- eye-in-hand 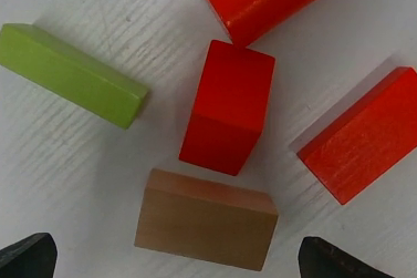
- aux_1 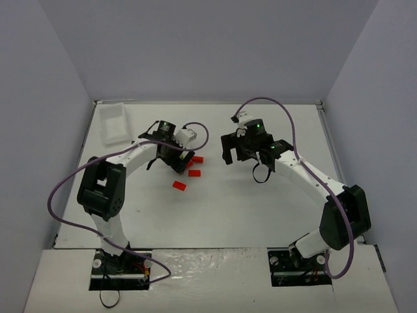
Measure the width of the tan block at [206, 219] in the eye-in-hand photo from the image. 0.031 m.
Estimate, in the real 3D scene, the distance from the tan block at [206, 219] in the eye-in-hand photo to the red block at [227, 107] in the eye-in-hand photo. 0.041 m.
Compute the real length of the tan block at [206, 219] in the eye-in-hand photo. 0.049 m.
